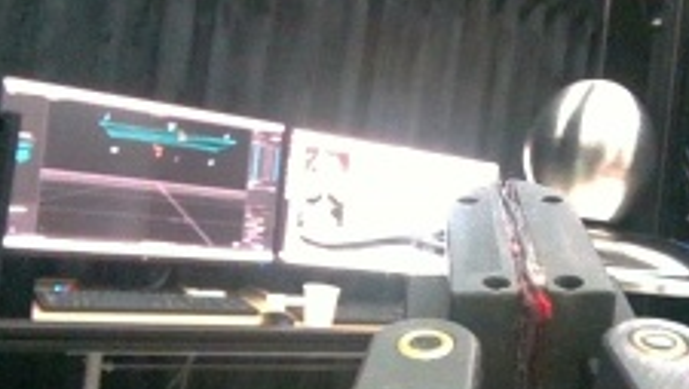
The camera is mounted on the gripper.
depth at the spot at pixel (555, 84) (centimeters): 254.9
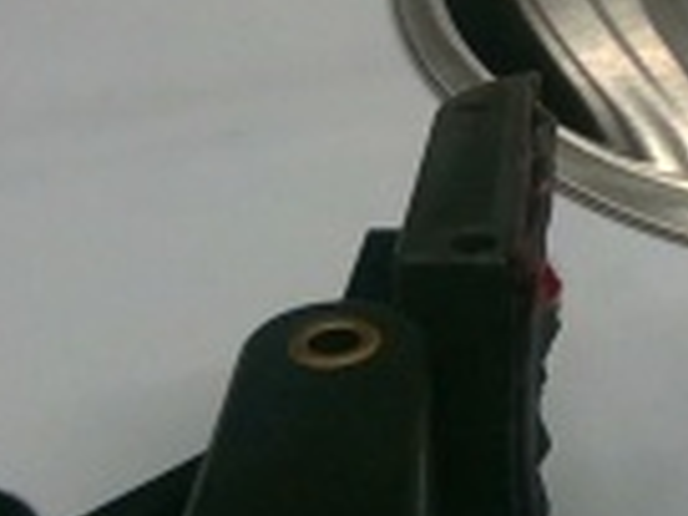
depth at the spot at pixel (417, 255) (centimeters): 7.5
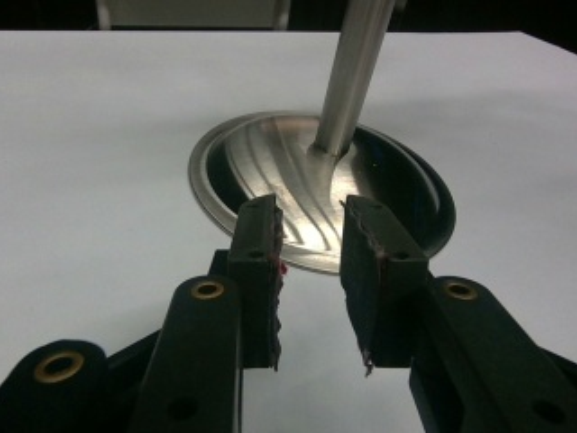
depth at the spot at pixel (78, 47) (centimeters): 30.5
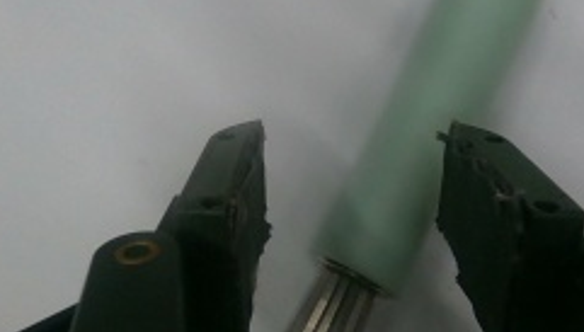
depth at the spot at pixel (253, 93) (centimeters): 14.5
